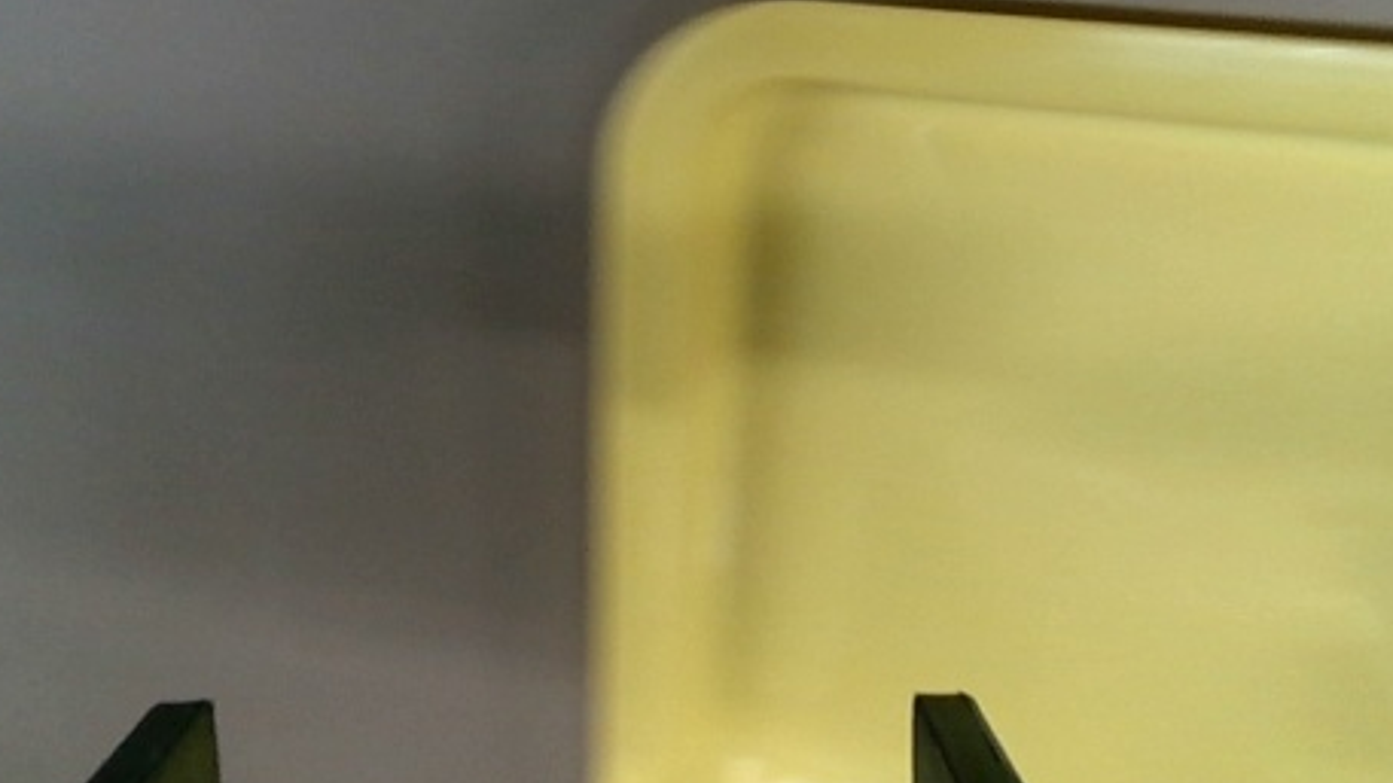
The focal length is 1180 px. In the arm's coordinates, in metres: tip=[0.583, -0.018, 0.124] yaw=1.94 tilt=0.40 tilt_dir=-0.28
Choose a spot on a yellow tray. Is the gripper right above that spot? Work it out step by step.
Yellow tray: at (1095, 376)
Where the gripper would land: (722, 334)
Gap right in the image ≈ 0.082 m
Gap up in the image ≈ -0.004 m
Image right, in the arm's axes = (cos(yaw), sin(yaw)) = (cos(1.94), sin(1.94)) = (-0.361, 0.933)
Image up, in the arm's axes = (-sin(yaw), cos(yaw)) = (-0.933, -0.361)
Move = gap right * image right + gap up * image up = 0.082 * (-0.361, 0.933) + (-0.004) * (-0.933, -0.361) = (-0.026, 0.078) m
Target = tip + move = (0.583, -0.018) + (-0.026, 0.078) = (0.557, 0.060) m
Length of the move = sqrt((-0.026)^2 + 0.078^2) = 0.082 m
Lined up (within 0.02 m)? 0.082 >= 0.02, so no
